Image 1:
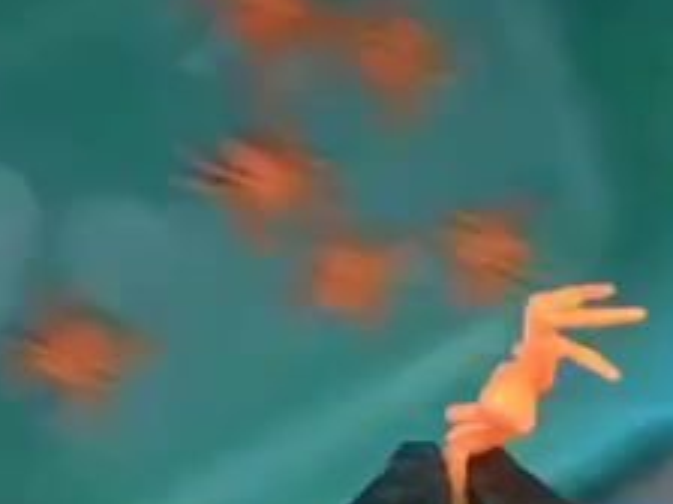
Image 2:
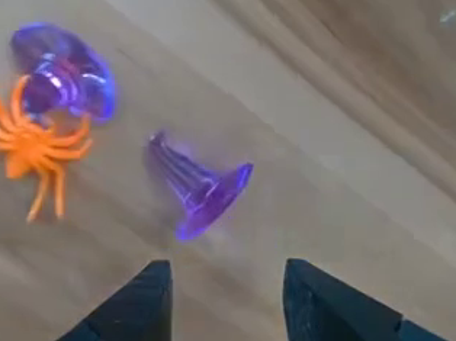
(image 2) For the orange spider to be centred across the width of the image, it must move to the right.
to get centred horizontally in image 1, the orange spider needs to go right.
